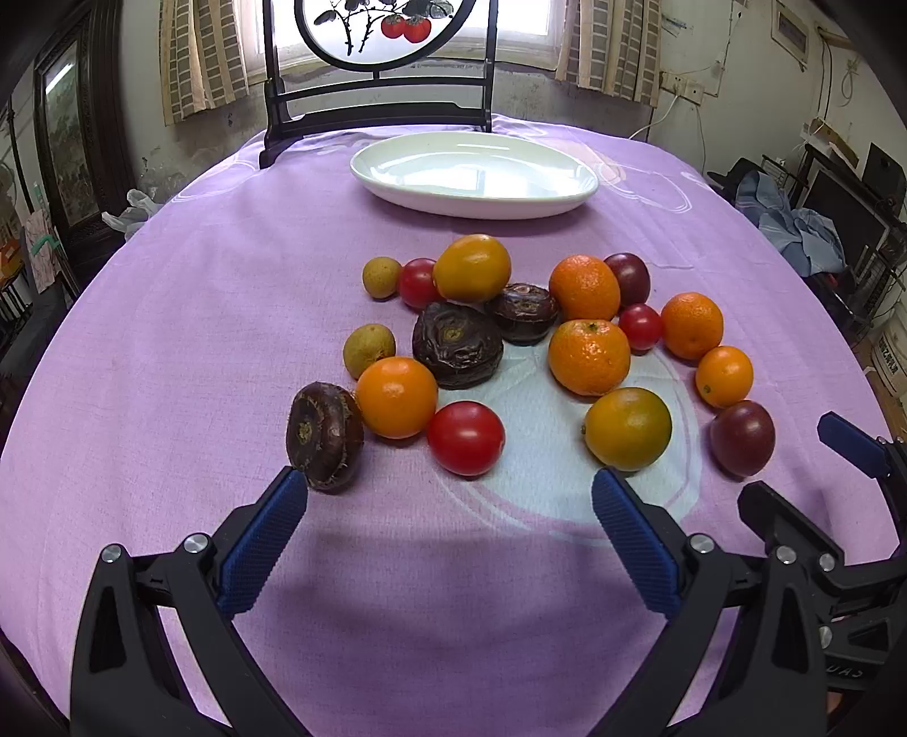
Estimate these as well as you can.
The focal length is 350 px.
Query: From where the camera stands, is the white oval dish near (397, 187) or the greenish-orange fruit near (628, 430) closer?
Result: greenish-orange fruit
Query: Tell me how far it is between the greenish-orange fruit near (628, 430) and the smooth orange near (397, 397). In cm, please.
Result: 9.4
Query: Which is the far one, the red tomato near (466, 438) or the purple tablecloth near (170, 341)?
Result: purple tablecloth
Query: How far is the smooth orange near (397, 397) from where the picture was taken? In cm, please.
Result: 13.4
Query: Edge to edge, how wide is the red tomato near (466, 438)? In cm, please.
Result: 3.1
